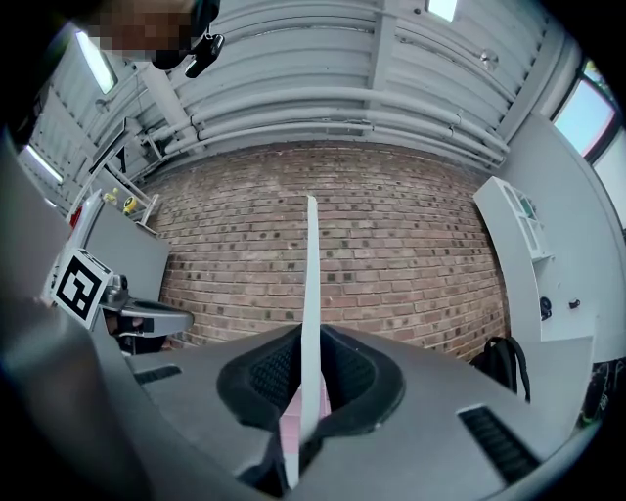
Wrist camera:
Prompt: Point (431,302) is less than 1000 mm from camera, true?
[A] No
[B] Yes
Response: [B] Yes

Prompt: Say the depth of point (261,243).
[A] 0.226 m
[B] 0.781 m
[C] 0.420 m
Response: [B] 0.781 m

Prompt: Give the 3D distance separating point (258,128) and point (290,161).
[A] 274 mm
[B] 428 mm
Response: [B] 428 mm

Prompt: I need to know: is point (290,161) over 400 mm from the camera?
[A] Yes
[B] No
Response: [A] Yes

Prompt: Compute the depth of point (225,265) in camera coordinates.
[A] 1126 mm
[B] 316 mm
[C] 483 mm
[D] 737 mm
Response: [D] 737 mm

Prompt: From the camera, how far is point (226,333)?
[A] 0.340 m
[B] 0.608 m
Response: [B] 0.608 m

